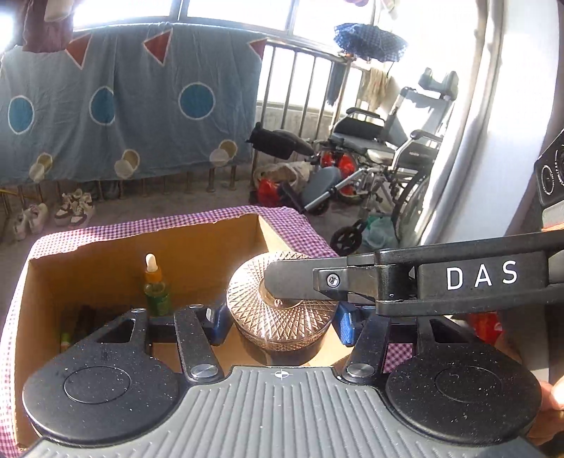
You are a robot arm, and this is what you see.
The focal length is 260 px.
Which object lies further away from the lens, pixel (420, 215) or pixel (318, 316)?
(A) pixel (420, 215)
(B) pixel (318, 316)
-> A
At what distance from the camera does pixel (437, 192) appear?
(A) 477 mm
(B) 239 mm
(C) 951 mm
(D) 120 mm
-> C
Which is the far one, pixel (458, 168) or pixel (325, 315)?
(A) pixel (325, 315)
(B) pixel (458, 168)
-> B
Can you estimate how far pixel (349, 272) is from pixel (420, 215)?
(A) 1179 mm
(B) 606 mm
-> A
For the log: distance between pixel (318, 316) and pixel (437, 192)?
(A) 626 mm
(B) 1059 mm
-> B
